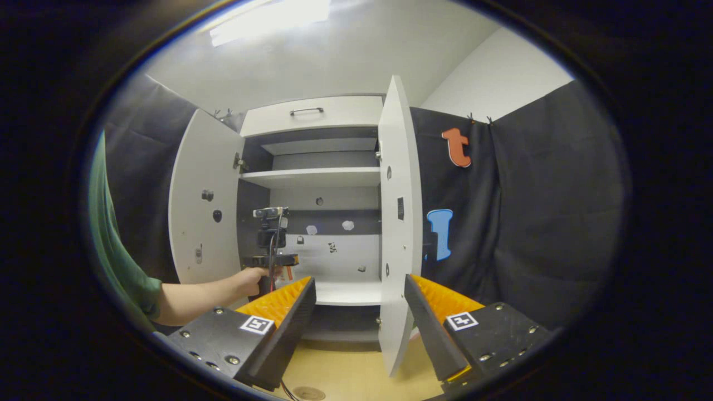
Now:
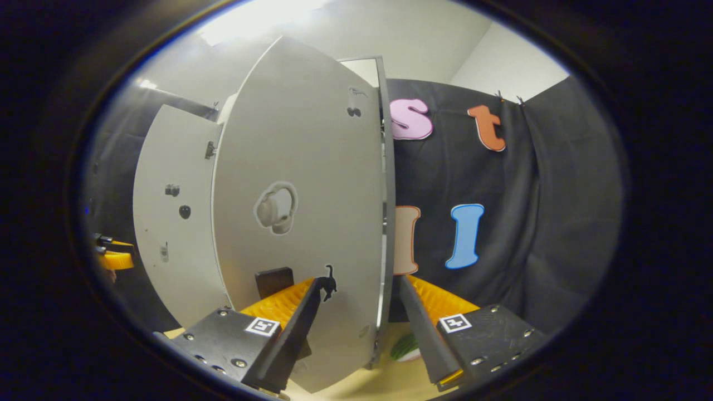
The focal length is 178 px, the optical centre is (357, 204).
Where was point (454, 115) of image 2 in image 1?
[430, 138]
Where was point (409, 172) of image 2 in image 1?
hidden
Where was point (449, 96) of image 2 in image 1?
[427, 121]
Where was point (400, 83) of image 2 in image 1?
hidden
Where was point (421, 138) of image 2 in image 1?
hidden
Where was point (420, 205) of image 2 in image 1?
hidden
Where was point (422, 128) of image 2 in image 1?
hidden
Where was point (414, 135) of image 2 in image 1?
hidden
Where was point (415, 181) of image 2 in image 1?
hidden
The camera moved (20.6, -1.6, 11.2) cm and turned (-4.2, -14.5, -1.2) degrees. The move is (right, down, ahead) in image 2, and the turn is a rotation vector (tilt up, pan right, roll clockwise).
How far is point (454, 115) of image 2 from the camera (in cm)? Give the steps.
Same point in image 1: (430, 138)
Lens distortion: too large to triangulate
Estimated depth ≈ 65.0 cm
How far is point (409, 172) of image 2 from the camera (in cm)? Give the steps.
Same point in image 1: hidden, so can't triangulate
Estimated depth ≈ 69.0 cm
